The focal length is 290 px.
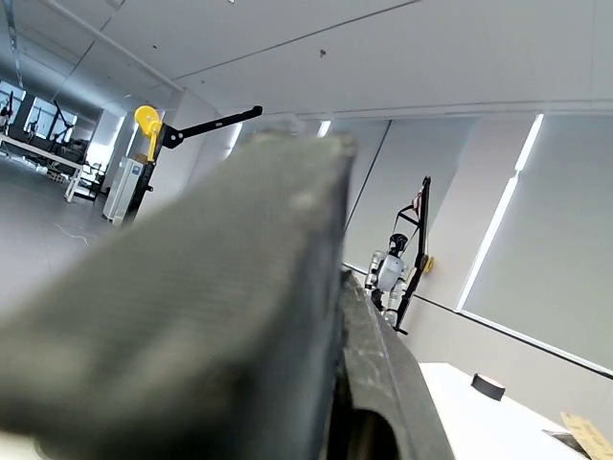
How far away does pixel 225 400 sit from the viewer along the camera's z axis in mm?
53

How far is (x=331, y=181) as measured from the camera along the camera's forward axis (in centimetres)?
8.6

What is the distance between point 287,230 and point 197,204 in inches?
0.87

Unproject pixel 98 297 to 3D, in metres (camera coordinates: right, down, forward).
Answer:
(-0.034, 0.008, 0.048)

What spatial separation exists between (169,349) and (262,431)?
0.024 metres

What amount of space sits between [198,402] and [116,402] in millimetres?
13

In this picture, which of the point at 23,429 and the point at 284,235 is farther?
the point at 284,235

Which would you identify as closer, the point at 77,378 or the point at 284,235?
the point at 77,378

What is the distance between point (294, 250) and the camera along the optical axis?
2.67 inches

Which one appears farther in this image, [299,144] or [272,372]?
[299,144]

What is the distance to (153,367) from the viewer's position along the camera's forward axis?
0.160 feet

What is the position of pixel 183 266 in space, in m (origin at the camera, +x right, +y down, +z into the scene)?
(-0.024, 0.003, 0.057)

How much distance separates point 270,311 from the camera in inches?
2.24

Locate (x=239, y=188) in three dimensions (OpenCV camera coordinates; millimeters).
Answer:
(-17, -16, 75)

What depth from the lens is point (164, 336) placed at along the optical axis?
51 millimetres

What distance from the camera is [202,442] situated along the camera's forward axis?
0.050m

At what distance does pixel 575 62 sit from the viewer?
5.734 ft

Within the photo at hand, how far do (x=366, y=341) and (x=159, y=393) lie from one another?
0.145 feet

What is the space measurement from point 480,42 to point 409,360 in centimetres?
252.4

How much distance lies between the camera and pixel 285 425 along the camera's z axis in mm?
58
